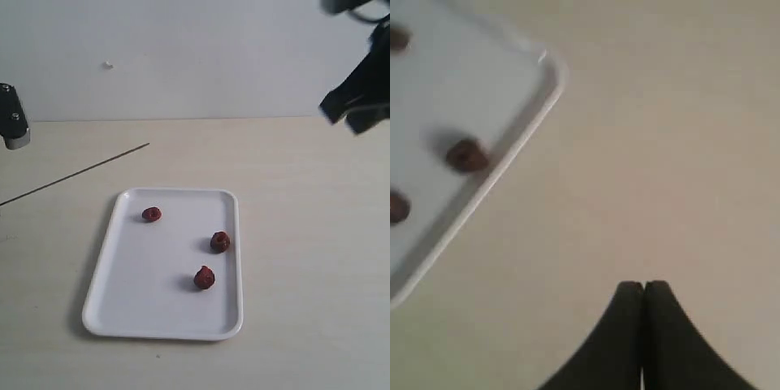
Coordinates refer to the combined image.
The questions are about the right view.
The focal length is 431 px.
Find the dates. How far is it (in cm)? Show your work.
Position in the image: (466, 155)
Opposite edges: (453, 169), (481, 148)
Span in the image = √((481 - 453)² + (169 - 148)²) = 35 px
Actual span ≈ 2.7 cm
Distance = focal length · actual span / span in the image = 431 · 2.7 / 35 = 33.2 cm
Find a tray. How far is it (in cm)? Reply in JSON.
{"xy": [534, 108], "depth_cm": 35.3}
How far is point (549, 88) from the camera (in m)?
0.357
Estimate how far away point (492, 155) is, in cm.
34.2
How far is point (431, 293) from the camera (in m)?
0.321
